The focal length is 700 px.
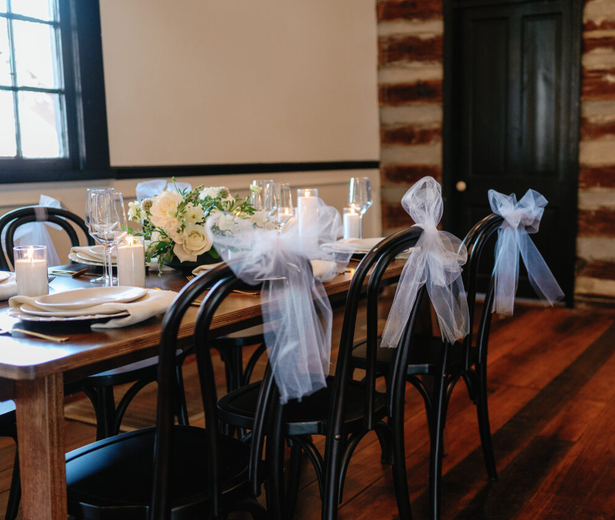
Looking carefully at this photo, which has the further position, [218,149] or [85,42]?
[218,149]

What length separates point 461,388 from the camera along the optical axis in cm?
324

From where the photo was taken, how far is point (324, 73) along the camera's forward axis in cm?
496

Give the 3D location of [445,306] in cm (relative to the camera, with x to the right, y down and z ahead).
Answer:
(34, 11, 170)

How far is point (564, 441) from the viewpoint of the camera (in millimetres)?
2612

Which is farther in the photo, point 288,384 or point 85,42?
point 85,42

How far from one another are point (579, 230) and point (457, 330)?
3397 millimetres

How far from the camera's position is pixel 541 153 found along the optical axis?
494cm

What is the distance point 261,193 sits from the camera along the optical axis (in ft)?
6.68

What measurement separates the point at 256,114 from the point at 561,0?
2.21 metres

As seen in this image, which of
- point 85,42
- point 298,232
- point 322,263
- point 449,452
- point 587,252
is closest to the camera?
point 298,232

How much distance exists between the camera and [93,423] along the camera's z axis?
285cm

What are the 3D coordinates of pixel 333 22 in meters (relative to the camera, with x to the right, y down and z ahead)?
(0.19, -1.70, 5.01)

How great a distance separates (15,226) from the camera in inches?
93.2

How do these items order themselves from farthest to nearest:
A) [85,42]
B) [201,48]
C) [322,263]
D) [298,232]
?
[201,48], [85,42], [322,263], [298,232]

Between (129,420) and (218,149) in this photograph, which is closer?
(129,420)

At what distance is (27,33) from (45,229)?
3.34 feet

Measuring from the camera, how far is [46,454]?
118 centimetres

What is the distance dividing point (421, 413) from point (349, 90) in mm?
2947

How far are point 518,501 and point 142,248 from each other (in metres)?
1.38

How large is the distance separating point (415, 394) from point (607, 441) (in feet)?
2.85

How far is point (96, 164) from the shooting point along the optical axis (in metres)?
3.43

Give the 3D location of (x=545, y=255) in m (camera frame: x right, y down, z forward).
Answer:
(1.71, -0.04, 5.02)
